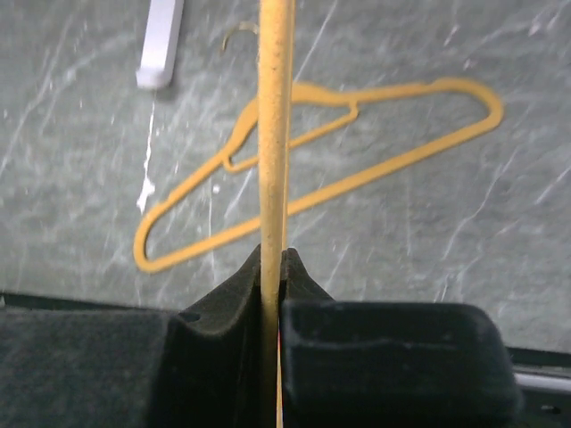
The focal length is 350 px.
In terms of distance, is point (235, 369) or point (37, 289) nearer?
point (235, 369)

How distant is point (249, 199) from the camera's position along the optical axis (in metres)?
0.375

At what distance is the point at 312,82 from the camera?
0.378 m

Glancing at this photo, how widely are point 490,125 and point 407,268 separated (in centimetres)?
16.7

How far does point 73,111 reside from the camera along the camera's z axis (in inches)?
16.22

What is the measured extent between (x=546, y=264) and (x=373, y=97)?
23.5cm

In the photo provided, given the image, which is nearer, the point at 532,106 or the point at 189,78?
the point at 532,106

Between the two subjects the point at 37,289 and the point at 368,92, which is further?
the point at 37,289

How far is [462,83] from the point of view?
0.357 metres

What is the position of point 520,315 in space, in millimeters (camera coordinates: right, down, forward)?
(219, 99, 332)

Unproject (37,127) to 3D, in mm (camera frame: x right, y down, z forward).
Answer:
(-306, -100, 416)

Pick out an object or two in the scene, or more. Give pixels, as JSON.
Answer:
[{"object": "orange hanger", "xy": [275, 133]}]

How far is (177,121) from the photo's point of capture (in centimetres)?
39.4

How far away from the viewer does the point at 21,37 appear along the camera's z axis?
0.430 meters

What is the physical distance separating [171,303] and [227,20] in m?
0.322

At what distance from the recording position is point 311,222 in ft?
1.195

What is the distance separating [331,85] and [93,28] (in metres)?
0.298

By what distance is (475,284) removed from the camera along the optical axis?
339 millimetres
